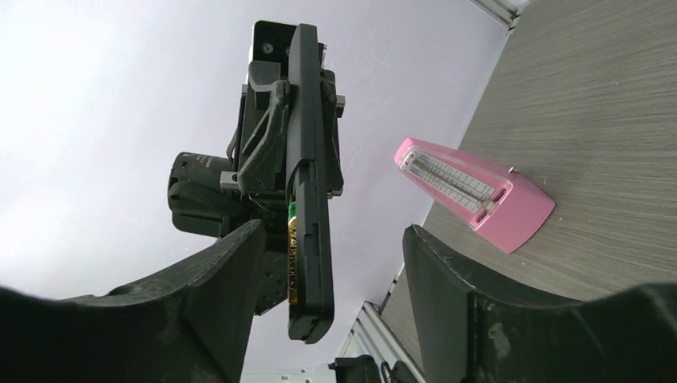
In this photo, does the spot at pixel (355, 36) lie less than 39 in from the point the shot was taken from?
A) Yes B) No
A)
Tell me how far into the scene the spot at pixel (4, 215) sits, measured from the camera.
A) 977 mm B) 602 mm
B)
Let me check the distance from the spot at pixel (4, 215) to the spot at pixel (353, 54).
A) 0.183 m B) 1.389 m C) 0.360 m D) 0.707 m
D)
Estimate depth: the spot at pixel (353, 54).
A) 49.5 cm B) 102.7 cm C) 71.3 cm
C)
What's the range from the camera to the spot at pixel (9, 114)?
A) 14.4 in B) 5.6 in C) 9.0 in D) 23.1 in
D)
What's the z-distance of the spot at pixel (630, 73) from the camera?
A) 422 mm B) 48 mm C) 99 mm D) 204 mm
A)
